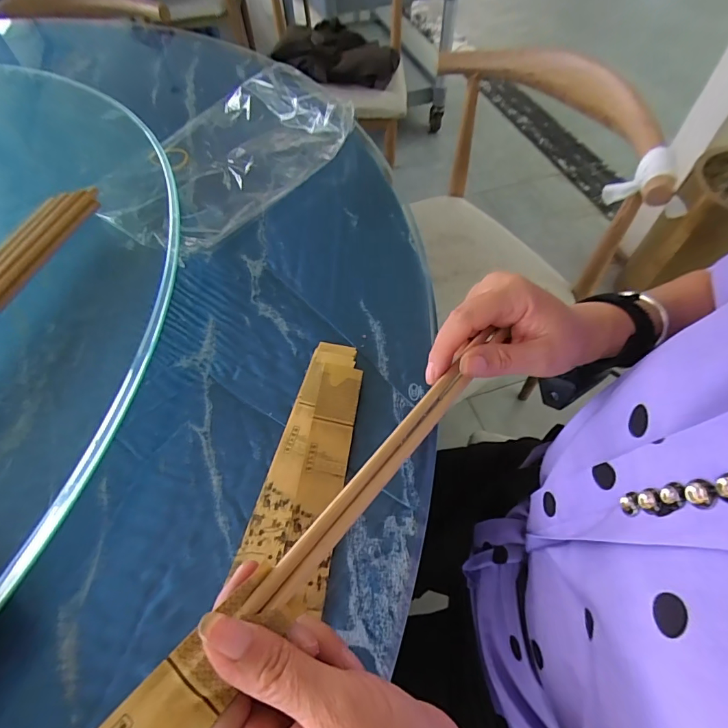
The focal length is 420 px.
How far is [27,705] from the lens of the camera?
0.231 m

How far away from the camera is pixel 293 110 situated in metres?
0.479

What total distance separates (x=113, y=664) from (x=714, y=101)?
1361 mm

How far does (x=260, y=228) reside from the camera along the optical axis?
0.434 meters

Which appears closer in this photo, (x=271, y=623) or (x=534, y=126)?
(x=271, y=623)

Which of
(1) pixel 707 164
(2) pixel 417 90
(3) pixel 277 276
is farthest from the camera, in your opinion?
(2) pixel 417 90

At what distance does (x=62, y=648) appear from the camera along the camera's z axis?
246mm

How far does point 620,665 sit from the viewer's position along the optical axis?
7.54 inches

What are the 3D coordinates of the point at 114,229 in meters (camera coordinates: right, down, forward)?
(-0.247, -0.133, 0.415)

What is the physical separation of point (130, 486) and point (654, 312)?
1.341ft

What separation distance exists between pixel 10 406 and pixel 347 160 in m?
0.416

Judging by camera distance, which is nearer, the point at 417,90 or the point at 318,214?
the point at 318,214

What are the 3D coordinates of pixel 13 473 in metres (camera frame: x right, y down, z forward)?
(-0.224, 0.070, 0.267)

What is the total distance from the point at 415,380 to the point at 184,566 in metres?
0.203

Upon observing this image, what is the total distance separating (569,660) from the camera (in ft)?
0.805

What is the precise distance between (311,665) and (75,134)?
0.626 metres

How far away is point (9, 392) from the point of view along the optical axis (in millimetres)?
295

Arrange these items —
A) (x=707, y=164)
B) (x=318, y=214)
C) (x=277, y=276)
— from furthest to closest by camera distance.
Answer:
(x=707, y=164)
(x=318, y=214)
(x=277, y=276)

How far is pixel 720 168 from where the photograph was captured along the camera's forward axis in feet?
3.425

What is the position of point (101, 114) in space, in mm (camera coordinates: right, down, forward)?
(-329, -312, 525)

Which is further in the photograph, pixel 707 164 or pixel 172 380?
pixel 707 164

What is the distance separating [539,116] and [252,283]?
1956 mm

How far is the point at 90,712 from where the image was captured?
0.227m
